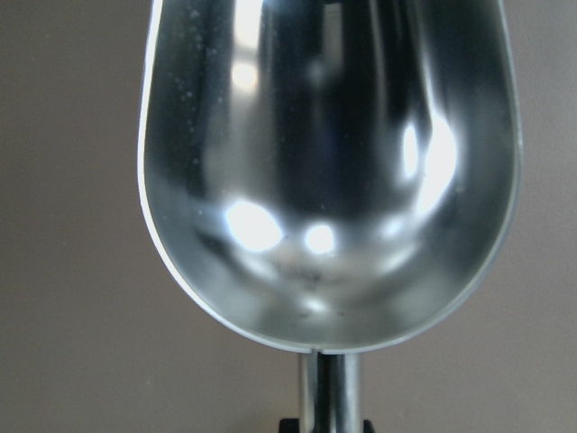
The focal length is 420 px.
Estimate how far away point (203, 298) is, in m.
0.123
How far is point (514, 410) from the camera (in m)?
0.340
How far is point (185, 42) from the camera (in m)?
0.128
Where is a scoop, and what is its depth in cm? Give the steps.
Pixel: (329, 144)
Edge pixels: (145, 216), (510, 216)
Span in pixels = 510 - 145 = 365 px
Real span ≈ 11.5 cm
Depth = focal length × real span / span in pixels = 420 × 11.5 / 365 = 13.2 cm
